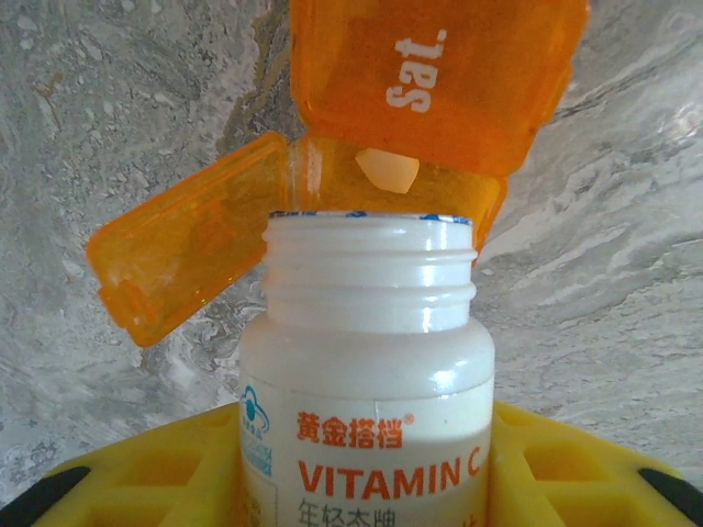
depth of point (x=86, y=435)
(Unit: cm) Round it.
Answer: The depth of point (x=86, y=435) is 43 cm.
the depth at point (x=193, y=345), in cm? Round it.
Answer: Point (x=193, y=345) sits 21 cm from the camera.
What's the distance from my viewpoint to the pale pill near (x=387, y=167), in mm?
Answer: The pale pill near (x=387, y=167) is at a depth of 80 mm.
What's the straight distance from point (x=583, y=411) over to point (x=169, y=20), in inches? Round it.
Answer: The actual distance between point (x=583, y=411) and point (x=169, y=20) is close to 7 in.
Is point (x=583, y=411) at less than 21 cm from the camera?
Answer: yes
